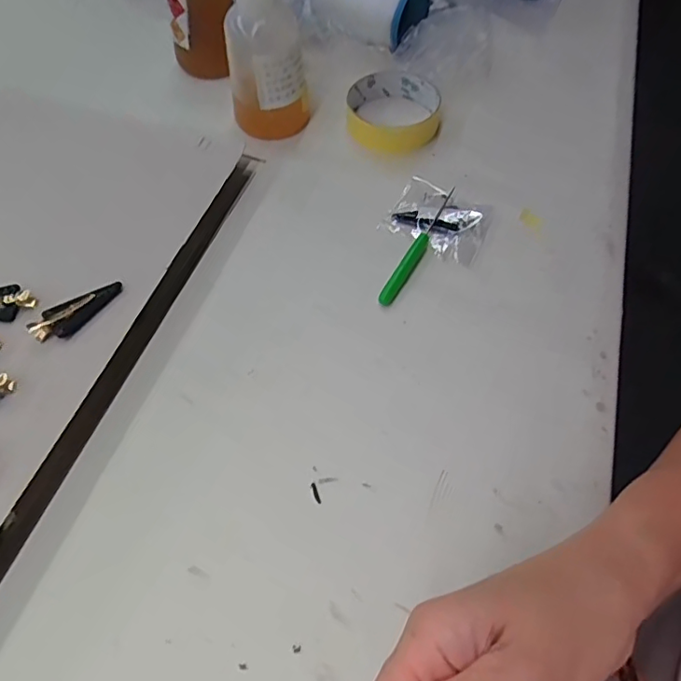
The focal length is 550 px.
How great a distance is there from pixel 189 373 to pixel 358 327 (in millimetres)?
115

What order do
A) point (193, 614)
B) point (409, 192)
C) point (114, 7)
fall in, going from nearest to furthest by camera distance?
point (193, 614) → point (409, 192) → point (114, 7)

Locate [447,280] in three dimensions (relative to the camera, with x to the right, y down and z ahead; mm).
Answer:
(76, -43, 395)

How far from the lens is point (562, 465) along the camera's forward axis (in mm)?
321

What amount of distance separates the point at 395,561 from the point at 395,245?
0.221 meters

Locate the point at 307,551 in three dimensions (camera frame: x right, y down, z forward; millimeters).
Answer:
(-18, 113, 297)

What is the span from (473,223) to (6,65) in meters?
0.520

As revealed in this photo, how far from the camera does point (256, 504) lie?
1.020 feet

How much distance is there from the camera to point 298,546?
0.979 ft

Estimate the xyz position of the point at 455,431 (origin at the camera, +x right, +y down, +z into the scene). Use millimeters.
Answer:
(70, 56, 337)

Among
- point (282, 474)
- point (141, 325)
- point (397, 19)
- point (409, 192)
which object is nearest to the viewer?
point (282, 474)

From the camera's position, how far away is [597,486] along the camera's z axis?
12.23 inches

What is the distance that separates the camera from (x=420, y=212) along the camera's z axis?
429mm

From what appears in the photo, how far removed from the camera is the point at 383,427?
0.338 metres

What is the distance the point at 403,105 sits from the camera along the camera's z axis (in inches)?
20.15

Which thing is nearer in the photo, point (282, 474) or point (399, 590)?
point (399, 590)

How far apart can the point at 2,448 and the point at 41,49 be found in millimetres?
476

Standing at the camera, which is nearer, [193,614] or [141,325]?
[193,614]

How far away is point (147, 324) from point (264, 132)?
21.3 cm

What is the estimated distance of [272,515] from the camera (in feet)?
1.011

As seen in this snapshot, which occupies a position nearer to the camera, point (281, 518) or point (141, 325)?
point (281, 518)

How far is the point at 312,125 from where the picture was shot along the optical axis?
48.7 centimetres

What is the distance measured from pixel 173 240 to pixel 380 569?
0.252 metres
